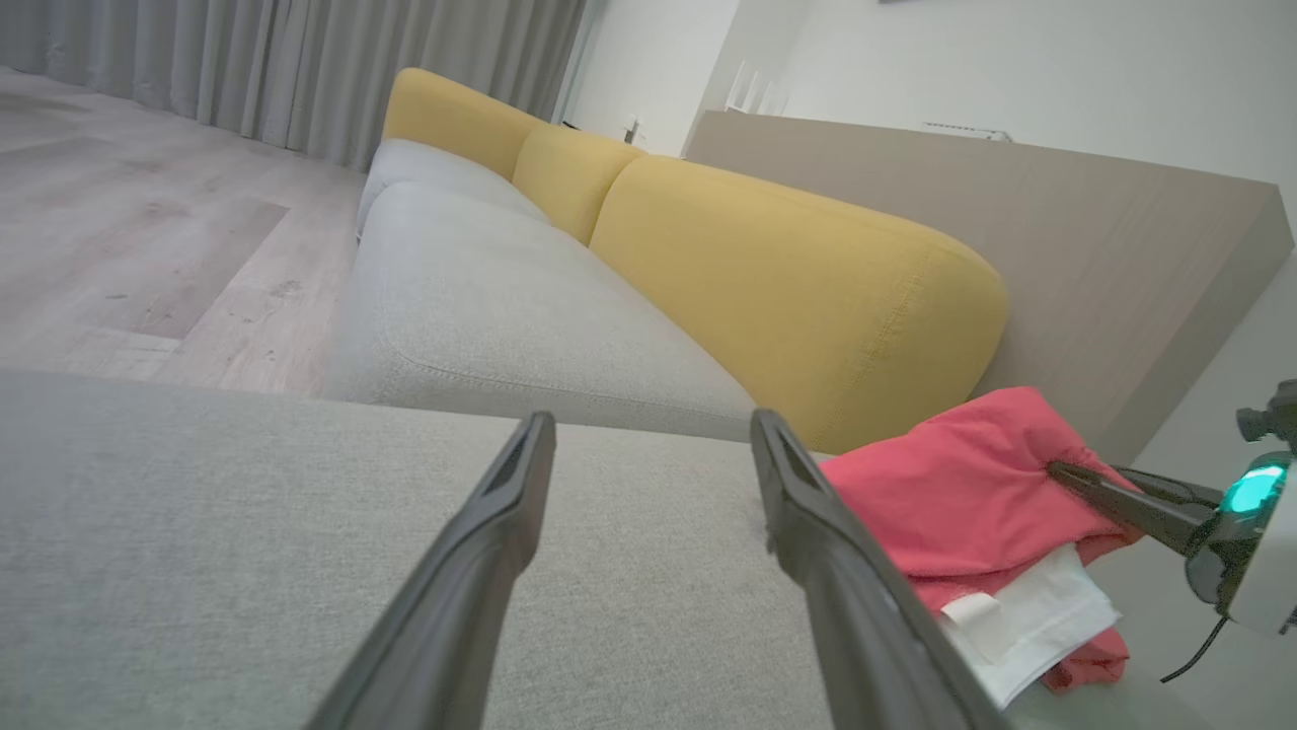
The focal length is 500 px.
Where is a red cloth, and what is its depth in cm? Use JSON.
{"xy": [966, 510], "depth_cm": 31.2}
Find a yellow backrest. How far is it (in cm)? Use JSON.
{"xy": [835, 300], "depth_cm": 74.5}
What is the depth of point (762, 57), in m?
1.728
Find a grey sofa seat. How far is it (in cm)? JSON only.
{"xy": [498, 327], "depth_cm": 57.0}
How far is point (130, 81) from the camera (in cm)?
236.7
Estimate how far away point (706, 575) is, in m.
0.275
